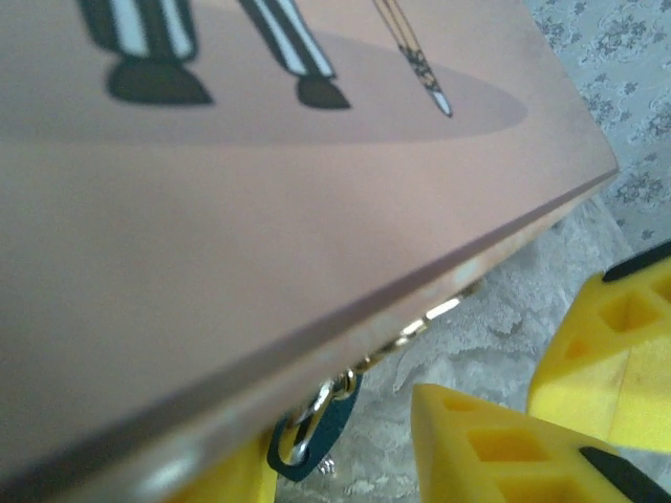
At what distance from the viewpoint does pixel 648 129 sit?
0.486 metres

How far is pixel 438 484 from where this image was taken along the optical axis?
0.215 ft

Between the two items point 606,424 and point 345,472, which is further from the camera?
point 345,472

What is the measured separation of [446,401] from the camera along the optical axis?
0.080 m

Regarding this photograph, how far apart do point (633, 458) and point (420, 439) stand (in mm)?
265

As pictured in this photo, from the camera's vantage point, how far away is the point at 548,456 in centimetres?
6.1

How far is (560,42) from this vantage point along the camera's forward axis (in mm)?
510

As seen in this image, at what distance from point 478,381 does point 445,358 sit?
2.4 cm

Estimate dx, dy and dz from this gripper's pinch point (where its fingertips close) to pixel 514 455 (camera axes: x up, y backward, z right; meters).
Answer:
(-0.001, 0.023, 0.029)

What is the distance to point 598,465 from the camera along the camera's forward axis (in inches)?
2.29

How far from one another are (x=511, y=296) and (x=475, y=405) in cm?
18.2

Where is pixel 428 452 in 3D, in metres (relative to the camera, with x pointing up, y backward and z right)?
(-0.036, -0.072, 0.017)

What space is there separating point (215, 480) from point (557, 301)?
286 mm

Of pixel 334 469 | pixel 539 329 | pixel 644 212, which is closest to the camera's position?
pixel 334 469

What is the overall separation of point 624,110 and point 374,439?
546mm

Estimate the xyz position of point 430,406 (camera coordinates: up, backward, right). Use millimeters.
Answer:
(-29, -78, 18)

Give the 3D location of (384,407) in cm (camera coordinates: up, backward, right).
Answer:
(-5.4, -14.2, 1.8)

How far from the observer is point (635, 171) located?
50.8cm

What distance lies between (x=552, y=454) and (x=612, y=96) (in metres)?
0.574

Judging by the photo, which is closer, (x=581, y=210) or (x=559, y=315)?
(x=559, y=315)

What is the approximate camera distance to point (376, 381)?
145 millimetres

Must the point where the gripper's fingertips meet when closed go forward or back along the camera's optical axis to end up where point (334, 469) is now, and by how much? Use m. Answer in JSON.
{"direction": "forward", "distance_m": 0.027}

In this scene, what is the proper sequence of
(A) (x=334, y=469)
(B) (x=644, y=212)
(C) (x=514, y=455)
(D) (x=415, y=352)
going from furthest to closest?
(B) (x=644, y=212) > (D) (x=415, y=352) > (A) (x=334, y=469) > (C) (x=514, y=455)

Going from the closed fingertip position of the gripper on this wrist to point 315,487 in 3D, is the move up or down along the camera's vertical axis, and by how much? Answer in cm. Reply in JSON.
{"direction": "down", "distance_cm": 3.1}

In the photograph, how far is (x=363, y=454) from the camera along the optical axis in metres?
0.129

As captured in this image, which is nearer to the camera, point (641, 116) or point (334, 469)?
point (334, 469)

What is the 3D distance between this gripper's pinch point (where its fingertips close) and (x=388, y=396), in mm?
58
